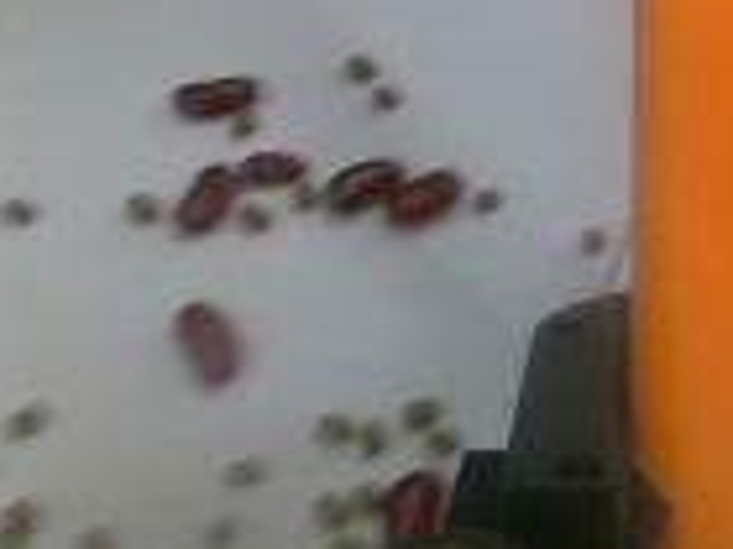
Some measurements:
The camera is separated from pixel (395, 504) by 17.8 centimetres.
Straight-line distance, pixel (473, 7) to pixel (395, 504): 12.1 centimetres.
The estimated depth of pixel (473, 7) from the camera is 25.2 centimetres.
